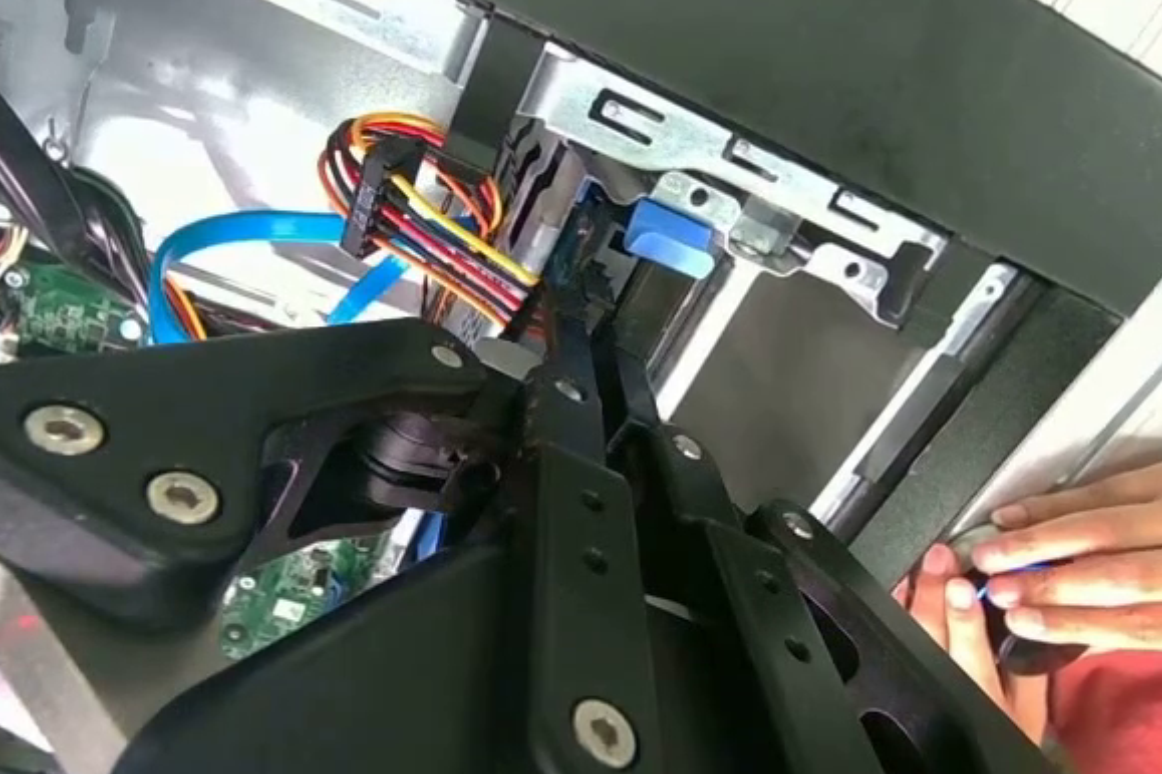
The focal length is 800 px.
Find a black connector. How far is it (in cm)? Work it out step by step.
Position in the image: (396, 155)
Endpoints: (355, 255), (402, 138)
Size in pixels = √((402 − 355)² + (255 − 138)²) = 126 px
Actual size ≈ 2.4 cm
Depth = focal length × actual size / size in pixels = 800 × 2.4 / 126 = 15.2 cm
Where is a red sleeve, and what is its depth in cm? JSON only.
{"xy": [1110, 700], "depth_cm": 61.1}
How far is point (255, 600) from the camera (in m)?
0.37
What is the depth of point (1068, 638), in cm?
36.3
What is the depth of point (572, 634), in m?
0.07
